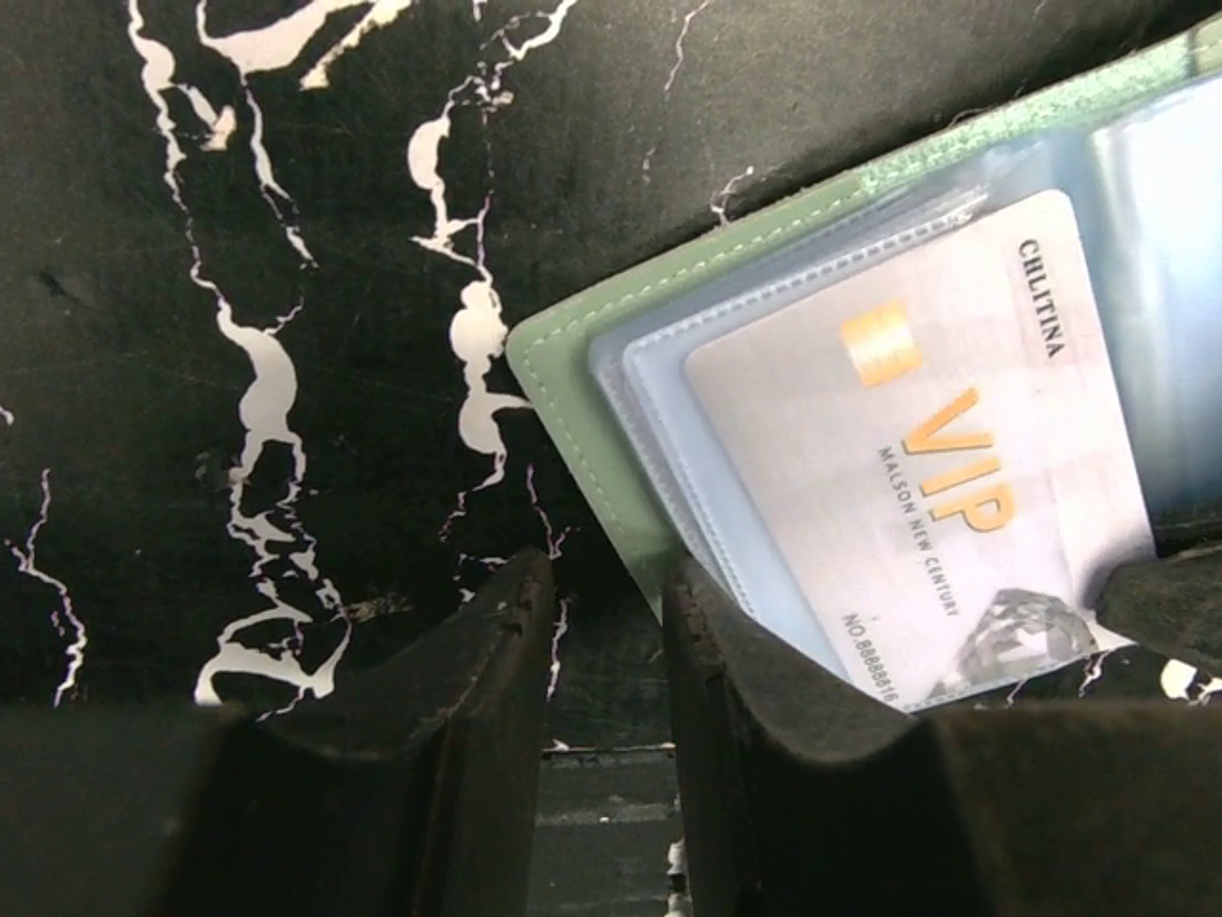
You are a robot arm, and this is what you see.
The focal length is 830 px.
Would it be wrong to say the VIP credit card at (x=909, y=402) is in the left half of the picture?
yes
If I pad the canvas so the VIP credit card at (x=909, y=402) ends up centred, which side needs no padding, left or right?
left
